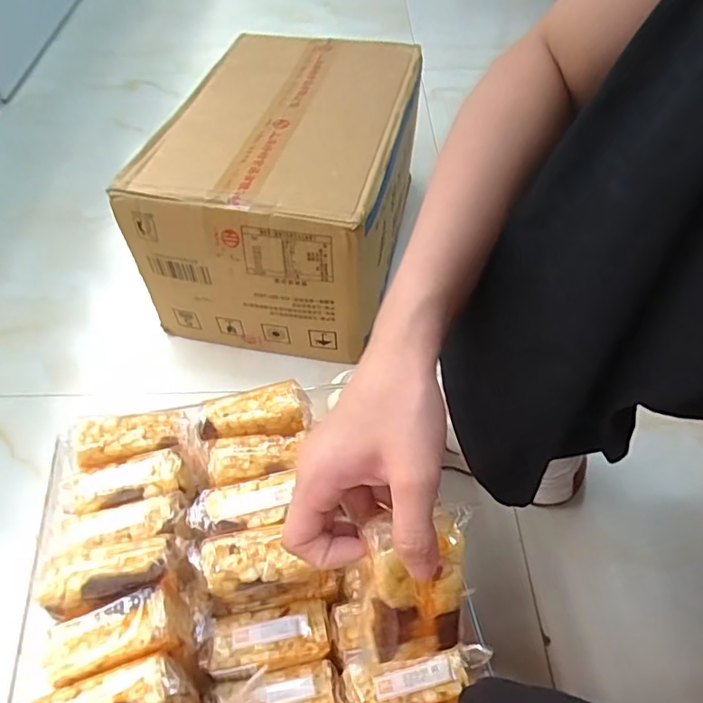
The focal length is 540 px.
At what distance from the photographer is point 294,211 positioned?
0.497 m

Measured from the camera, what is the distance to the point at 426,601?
0.271 m

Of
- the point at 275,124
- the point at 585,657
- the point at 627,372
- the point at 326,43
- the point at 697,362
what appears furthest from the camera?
the point at 326,43

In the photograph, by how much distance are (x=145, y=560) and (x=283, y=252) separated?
0.294 meters

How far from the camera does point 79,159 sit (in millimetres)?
1098

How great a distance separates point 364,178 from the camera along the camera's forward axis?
20.67 inches

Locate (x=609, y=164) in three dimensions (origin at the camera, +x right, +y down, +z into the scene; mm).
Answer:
(111, -80, 233)

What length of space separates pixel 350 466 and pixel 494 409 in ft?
0.309

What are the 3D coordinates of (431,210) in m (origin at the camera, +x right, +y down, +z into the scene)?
(0.044, -0.077, 0.296)

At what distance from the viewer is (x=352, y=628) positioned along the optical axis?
36.0 centimetres

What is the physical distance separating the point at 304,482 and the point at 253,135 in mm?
449

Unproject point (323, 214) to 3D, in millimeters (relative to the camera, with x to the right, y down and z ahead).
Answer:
(-25, -124, 492)

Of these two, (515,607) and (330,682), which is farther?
(515,607)

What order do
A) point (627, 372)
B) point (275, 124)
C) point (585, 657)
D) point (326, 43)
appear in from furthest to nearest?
point (326, 43) > point (275, 124) > point (585, 657) > point (627, 372)

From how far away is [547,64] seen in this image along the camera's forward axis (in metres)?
0.306

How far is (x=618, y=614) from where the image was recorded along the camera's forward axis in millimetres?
465

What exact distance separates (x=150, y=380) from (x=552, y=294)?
1.582ft

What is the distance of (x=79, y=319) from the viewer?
0.678 m

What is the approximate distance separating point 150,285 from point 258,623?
1.278 ft

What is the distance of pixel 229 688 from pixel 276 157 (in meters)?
0.467

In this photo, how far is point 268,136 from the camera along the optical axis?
58.4cm

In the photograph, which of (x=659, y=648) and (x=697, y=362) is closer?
(x=697, y=362)

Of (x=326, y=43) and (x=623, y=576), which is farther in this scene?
(x=326, y=43)
